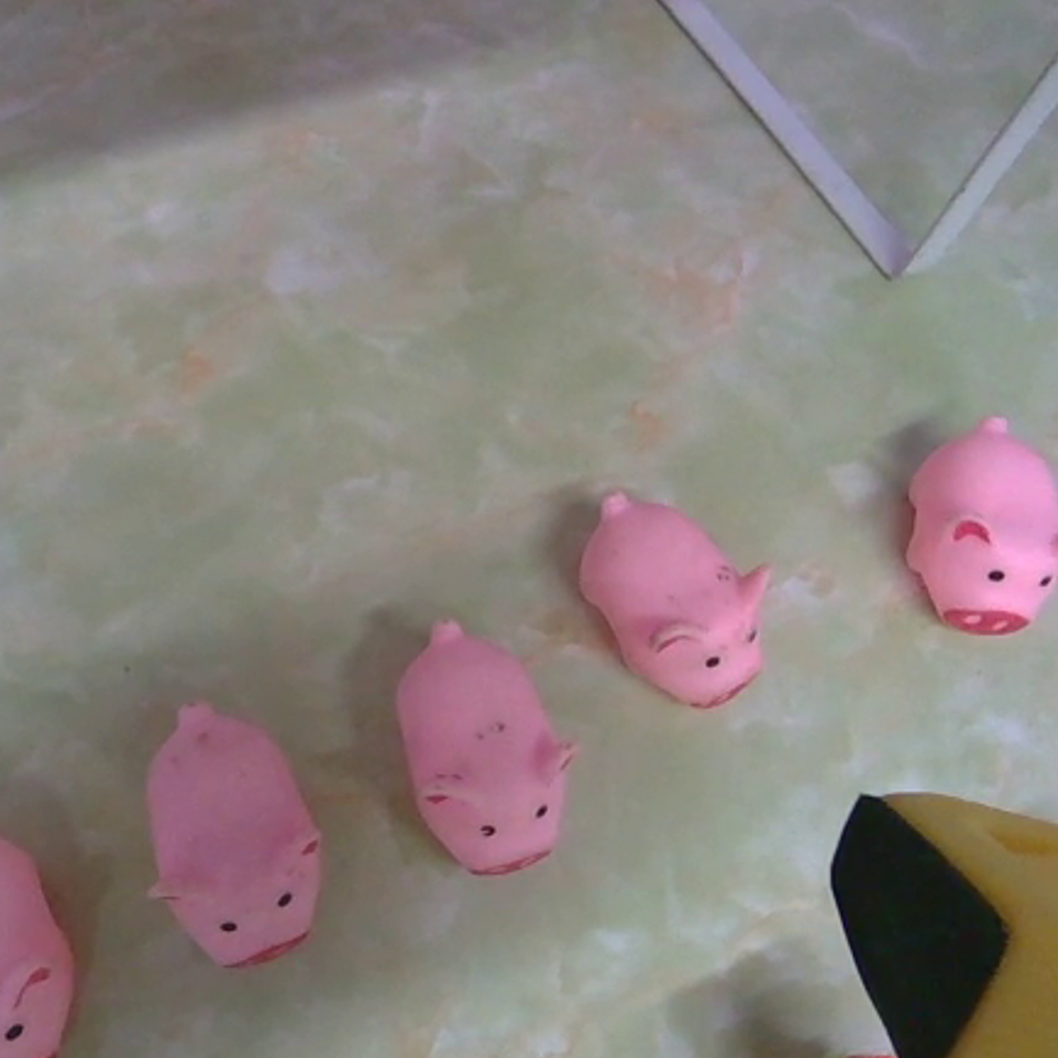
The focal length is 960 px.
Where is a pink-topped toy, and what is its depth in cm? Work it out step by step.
Location: (988, 553)
Opposite edges: (934, 453), (1040, 606)
Apparent size = √((1040 − 934)² + (606 − 453)²) = 186 px
Real size ≈ 4.1 cm
Distance from the camera = focal length × real size ÷ apparent size = 960 × 4.1 ÷ 186 = 21.2 cm
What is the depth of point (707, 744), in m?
0.22
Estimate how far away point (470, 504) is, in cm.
24.3
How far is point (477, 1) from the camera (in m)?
0.34
